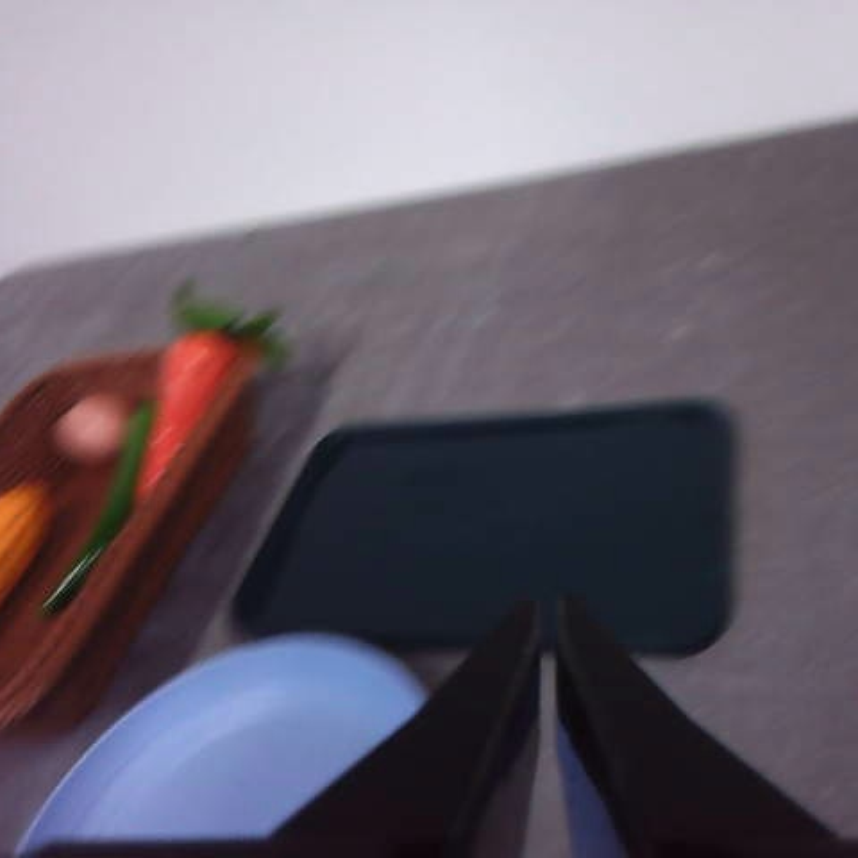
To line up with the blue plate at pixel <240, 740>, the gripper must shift left.
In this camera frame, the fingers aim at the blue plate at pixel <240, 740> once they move down.
